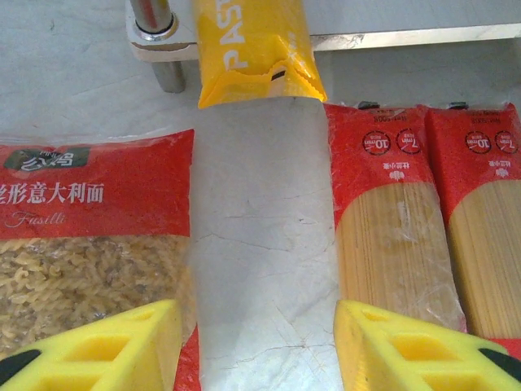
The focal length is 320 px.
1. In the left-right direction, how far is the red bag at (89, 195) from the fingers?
left by 0.105 m
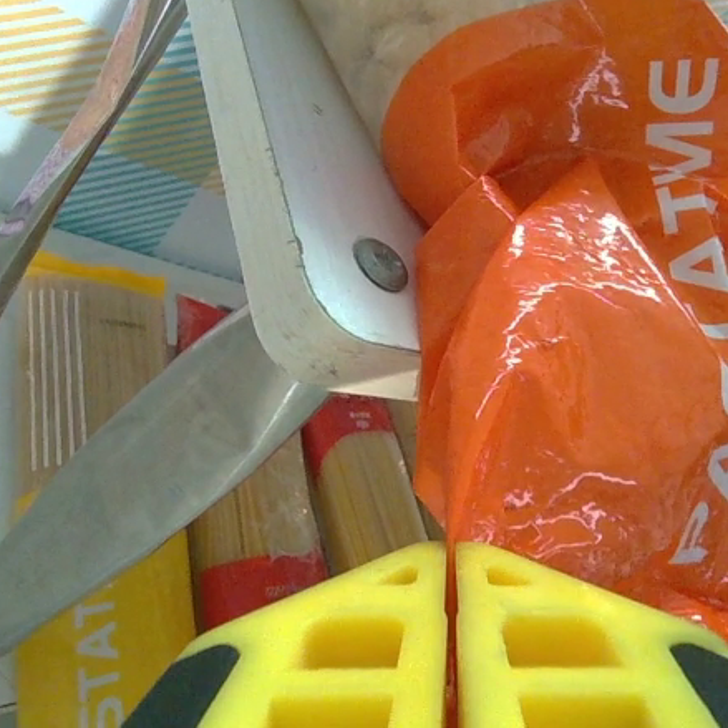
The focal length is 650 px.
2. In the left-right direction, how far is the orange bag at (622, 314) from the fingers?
right by 0.032 m
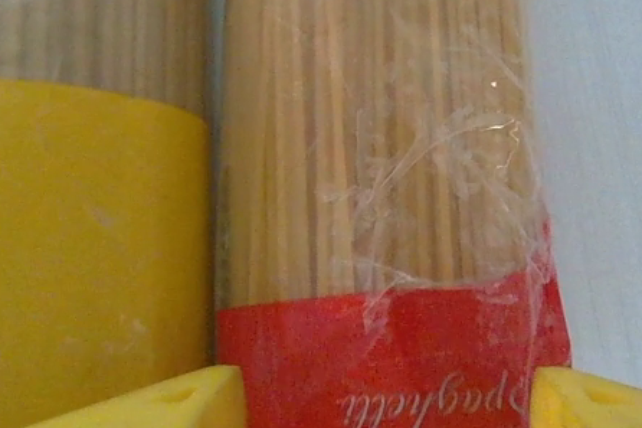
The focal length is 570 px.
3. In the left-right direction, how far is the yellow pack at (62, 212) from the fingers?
left by 0.061 m
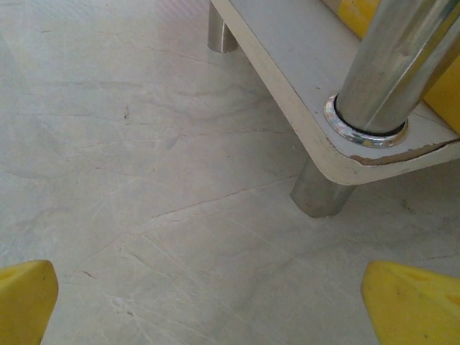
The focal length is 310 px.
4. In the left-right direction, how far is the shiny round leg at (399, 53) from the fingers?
right by 0.053 m
